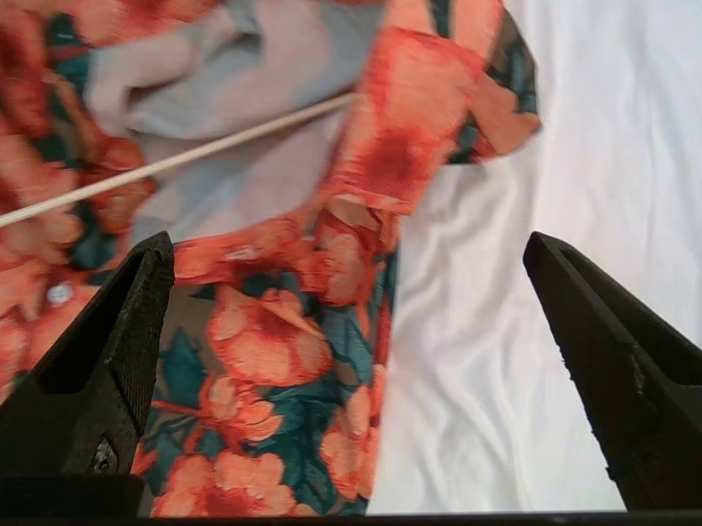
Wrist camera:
The distance from the camera to the spot at 578,176 is 16.0 in.
From the lens, the spot at 191,440 is about 13.2 in away.
In the real scene, the spot at 477,278 and the spot at 332,214 are separated by 5.1 in, point to point.
The spot at 332,214 has a depth from the camera of 14.0 in.
